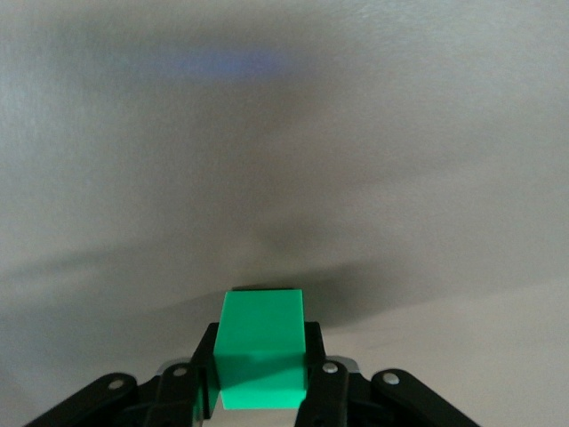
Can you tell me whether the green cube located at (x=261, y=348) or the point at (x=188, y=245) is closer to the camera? the green cube located at (x=261, y=348)
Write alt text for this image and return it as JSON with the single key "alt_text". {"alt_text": "Green block held between two black gripper fingers against a plain greyish surface"}
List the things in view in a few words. Green block, black gripper fingers, plain grey-beige surface
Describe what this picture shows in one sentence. A black robotic gripper holds a green block between its fingers in front of a plain, greyish surface with soft shadows and a faint bluish patch.
